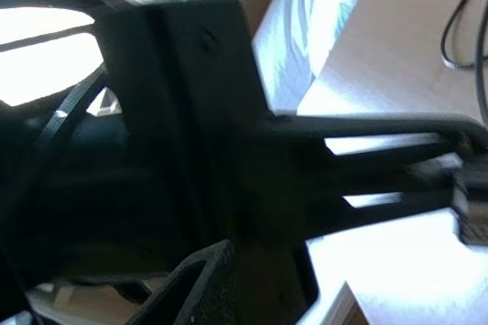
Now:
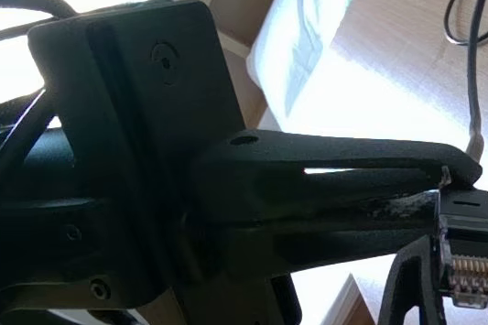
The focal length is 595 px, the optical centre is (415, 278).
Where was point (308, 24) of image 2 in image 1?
[294, 47]
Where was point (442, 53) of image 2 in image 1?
[439, 76]
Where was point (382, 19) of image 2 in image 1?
[376, 44]
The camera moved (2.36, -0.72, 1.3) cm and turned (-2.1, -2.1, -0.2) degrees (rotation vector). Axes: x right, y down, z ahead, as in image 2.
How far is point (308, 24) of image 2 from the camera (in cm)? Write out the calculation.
In image 1: (294, 47)
Lens distortion: small
With the camera's turn undone = (294, 47) rotated by (2.1, 2.1, 0.2) degrees = (316, 23)
Disparity in x = 316 - 308 = 8 px, too small to triangulate
Estimated depth ≈ 179.0 cm
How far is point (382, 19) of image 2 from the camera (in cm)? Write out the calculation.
In image 1: (376, 44)
Lens distortion: small
With the camera's turn undone = (376, 44) rotated by (2.1, 2.1, 0.2) degrees = (398, 19)
Disparity in x = 398 - 382 = 16 px
Pixels from centre = 398 - 415 = -17 px
Depth = (focal length × move right - pixels from centre × move ahead) / disparity = (595 × 2.36 - (-17) × 1.3) / 16 = (1404.2 - (-22.1)) / 16 = 1426.3 / 16 = 89.1 cm
